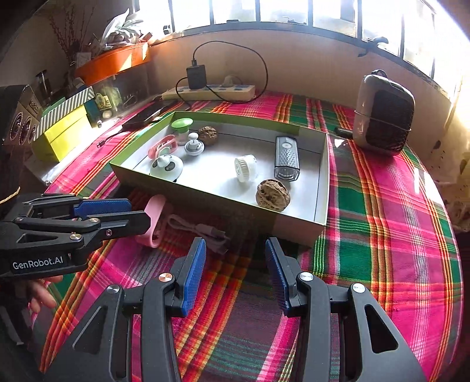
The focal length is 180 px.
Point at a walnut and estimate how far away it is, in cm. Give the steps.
Pixel: (273, 197)
Edges: (257, 190), (290, 199)
Size in the image = √((290 - 257)² + (199 - 190)²) = 34 px
True size ≈ 3.0 cm
Distance from the camera = focal length × true size / size in the image = 180 × 3.0 / 34 = 15.9 cm
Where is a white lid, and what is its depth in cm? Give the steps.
Pixel: (245, 164)
Edges: (243, 156), (249, 180)
Size in the image = √((249 - 243)² + (180 - 156)²) = 25 px
True size ≈ 2.6 cm
Distance from the camera = focal length × true size / size in the image = 180 × 2.6 / 25 = 18.7 cm
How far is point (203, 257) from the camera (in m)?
0.109
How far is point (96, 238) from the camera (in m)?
0.083
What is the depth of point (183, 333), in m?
0.100
